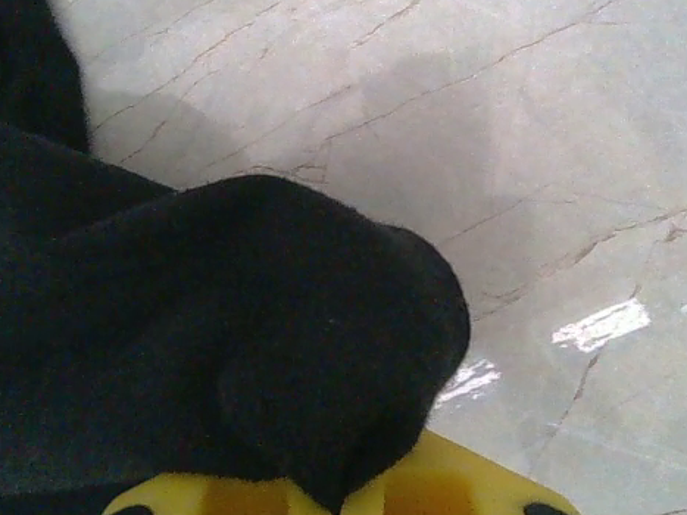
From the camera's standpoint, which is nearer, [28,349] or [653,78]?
[28,349]

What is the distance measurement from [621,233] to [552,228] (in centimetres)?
1.4

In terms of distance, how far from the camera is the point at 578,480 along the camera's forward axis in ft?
0.463

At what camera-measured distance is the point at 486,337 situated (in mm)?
135

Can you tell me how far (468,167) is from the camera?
0.126 meters

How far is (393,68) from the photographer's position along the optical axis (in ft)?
0.401

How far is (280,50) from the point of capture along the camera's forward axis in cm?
12.4

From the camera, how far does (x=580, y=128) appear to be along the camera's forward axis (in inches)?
4.76

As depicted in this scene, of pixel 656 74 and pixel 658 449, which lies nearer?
pixel 656 74

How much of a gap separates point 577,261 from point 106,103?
11.3 centimetres

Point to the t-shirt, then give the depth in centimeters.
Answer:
(303,324), 8.0 centimeters

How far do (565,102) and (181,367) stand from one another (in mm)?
92

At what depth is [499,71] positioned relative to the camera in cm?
12.0

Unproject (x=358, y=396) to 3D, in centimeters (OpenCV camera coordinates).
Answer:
(0.2, 1.8, 7.5)

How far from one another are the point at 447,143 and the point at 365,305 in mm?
57

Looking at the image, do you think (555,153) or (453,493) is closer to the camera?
(453,493)

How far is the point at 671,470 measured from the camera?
13.8 cm

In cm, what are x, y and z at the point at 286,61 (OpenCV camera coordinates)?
(-1.3, -4.3, 12.5)
